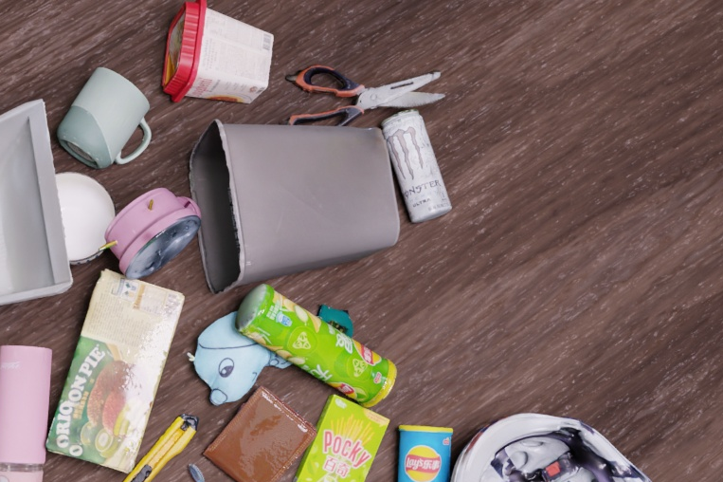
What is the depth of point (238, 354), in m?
1.12
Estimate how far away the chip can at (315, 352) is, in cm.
112.2
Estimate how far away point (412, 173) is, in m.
1.17
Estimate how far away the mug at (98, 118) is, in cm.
113.8
